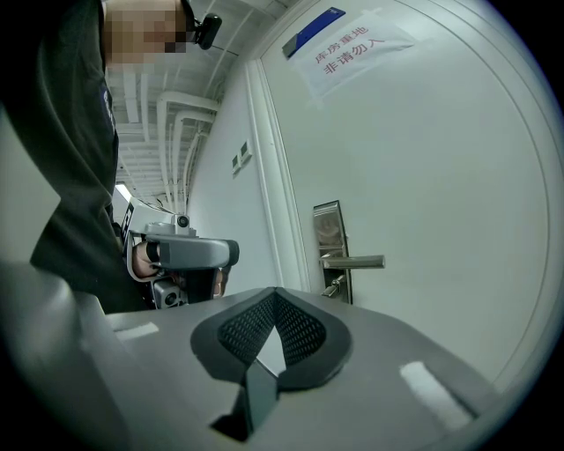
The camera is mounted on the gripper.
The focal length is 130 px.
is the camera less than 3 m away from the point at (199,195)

yes

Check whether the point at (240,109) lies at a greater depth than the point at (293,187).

yes

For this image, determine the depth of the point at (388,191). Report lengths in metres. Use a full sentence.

The point at (388,191) lies at roughly 0.209 m from the camera.

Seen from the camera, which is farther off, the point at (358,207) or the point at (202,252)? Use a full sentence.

Of the two, the point at (358,207) and the point at (202,252), the farther is the point at (358,207).

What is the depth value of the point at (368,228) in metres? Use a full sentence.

In camera coordinates, the point at (368,228) has a depth of 0.246 m.

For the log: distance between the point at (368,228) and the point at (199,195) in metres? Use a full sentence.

The 3D distance between the point at (368,228) and the point at (199,195) comes to 1.854 m.

